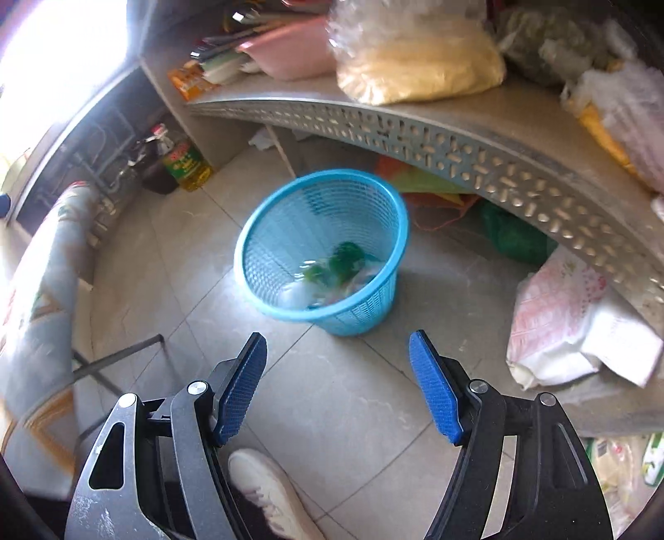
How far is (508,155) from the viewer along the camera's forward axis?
0.14 meters

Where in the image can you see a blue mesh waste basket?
(266, 233)

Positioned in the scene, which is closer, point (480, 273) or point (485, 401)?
point (485, 401)

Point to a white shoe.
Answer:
(270, 490)

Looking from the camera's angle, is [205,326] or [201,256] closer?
[205,326]

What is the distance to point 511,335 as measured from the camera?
335 mm

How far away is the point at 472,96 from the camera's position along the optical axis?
180mm

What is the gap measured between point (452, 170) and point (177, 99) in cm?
99.9

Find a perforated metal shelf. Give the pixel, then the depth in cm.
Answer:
(457, 137), 17.0 cm

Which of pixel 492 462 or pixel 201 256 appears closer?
pixel 492 462

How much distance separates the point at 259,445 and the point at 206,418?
1.508ft

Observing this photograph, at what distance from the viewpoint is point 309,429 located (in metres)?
0.40

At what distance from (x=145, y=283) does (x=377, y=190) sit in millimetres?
866

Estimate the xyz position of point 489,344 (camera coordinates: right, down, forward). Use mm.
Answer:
(270, 127, 390)

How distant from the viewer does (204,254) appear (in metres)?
0.71

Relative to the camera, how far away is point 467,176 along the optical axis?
0.19 meters

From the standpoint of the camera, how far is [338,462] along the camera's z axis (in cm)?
35.7

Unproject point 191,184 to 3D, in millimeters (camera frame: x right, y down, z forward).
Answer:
(-634, -382, 912)

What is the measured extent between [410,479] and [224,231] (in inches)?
31.14

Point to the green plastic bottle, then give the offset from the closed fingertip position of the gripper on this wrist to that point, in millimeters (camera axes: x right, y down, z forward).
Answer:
(342,262), offset (5, -56, 320)

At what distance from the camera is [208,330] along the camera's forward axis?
22.26 inches
